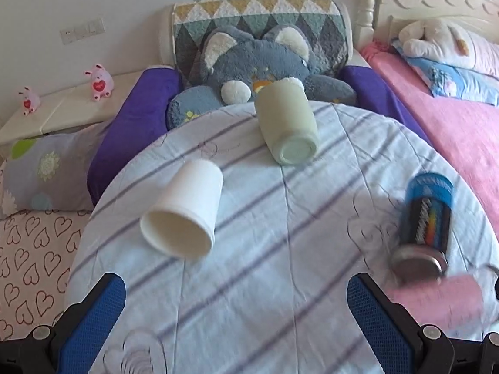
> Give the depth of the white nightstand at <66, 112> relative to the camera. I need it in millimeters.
1033
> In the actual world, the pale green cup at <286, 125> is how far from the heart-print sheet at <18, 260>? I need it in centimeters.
104.9
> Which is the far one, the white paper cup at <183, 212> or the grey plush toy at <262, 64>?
grey plush toy
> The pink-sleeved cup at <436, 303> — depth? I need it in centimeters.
15.5
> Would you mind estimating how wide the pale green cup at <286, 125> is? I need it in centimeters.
7.3
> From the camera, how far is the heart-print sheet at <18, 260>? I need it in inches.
30.0
